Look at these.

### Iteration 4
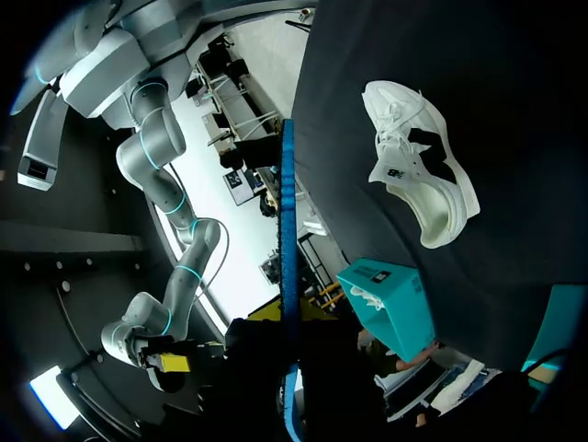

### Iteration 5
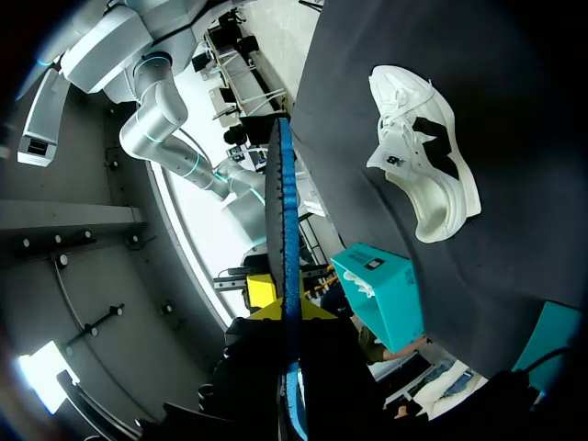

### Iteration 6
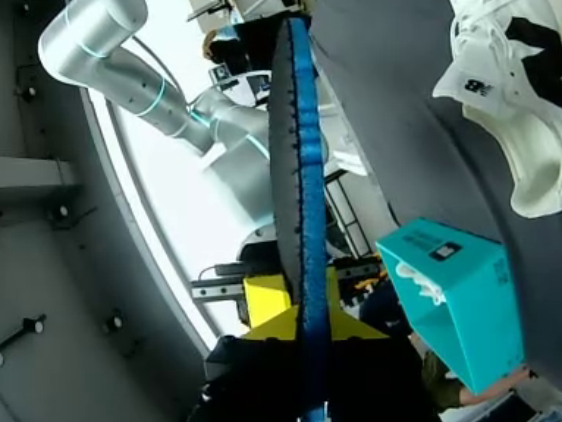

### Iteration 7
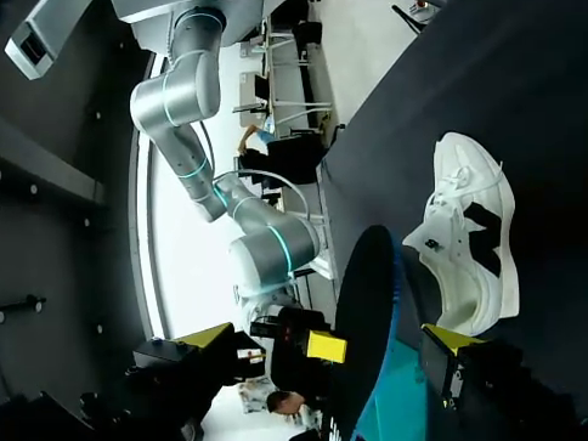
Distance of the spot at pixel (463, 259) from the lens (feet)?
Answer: That's 0.8 feet.
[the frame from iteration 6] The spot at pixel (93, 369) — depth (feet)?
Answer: Maybe 7.2 feet.
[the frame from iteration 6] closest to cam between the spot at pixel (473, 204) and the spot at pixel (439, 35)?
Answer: The spot at pixel (439, 35) is closer to the camera.
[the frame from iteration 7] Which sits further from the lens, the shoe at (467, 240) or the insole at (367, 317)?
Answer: My answer is the shoe.
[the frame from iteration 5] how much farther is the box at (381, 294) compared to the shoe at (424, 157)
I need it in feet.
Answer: By about 0.8 feet.
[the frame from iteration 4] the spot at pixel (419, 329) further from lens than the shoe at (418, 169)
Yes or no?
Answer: yes
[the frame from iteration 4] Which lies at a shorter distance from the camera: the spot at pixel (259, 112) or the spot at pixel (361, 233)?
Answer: The spot at pixel (361, 233) is closest.
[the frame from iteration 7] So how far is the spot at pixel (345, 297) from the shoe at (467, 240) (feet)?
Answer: Roughly 0.5 feet in a straight line.
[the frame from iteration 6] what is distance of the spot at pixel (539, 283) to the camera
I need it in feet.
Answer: 1.2 feet, roughly.
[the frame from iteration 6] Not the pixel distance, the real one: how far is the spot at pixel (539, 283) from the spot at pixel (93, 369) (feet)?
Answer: They're about 10.3 feet apart.
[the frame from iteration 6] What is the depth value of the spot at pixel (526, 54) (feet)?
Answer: Approximately 0.5 feet.
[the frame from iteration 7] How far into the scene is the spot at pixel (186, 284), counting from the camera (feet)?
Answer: I'd estimate 10.2 feet.
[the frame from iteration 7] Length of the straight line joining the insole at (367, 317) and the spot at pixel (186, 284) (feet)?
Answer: ~11.1 feet
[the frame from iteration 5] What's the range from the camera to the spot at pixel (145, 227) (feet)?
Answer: The camera is 8.8 feet from the spot at pixel (145, 227).
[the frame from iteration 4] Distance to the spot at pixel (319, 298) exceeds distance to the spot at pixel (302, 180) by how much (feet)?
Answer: That's about 5.6 feet.
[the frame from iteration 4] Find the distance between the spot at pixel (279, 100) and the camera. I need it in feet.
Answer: It's about 7.9 feet away.
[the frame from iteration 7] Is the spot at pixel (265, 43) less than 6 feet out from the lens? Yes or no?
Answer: no
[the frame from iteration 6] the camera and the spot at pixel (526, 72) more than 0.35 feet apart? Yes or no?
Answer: yes
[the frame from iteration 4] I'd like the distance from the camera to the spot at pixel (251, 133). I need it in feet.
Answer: It's about 10.1 feet away.
